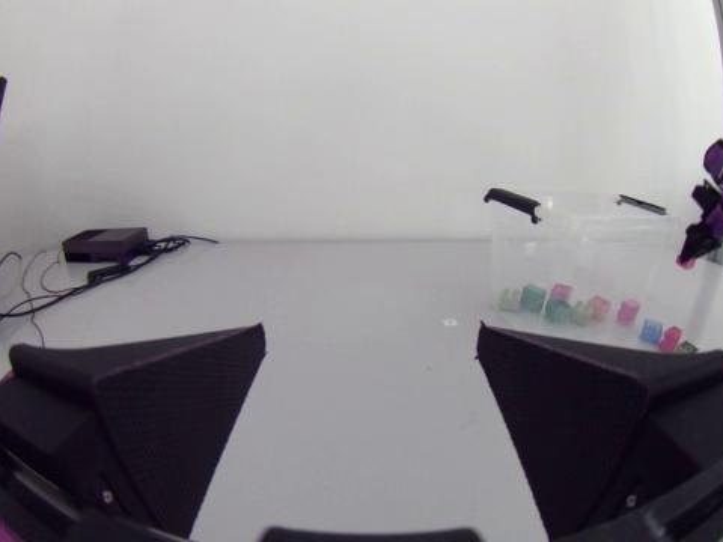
the spot at 360,408 distance from lens = 31.7 centimeters.
the spot at 452,368 or the spot at 326,301 farther away = The spot at 326,301.
distance from camera to the spot at 289,484 = 23.2 centimeters.
